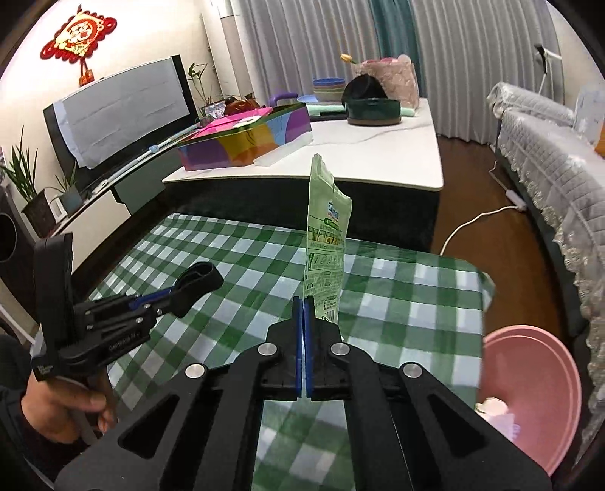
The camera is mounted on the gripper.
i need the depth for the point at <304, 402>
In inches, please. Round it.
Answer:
The point at <304, 402> sits 7 inches from the camera.
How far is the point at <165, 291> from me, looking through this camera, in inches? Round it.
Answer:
Judging by eye, the point at <165, 291> is 8 inches from the camera.
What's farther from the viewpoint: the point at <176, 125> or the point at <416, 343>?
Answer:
In terms of distance to the camera, between the point at <176, 125> and the point at <416, 343> the larger belongs to the point at <176, 125>.
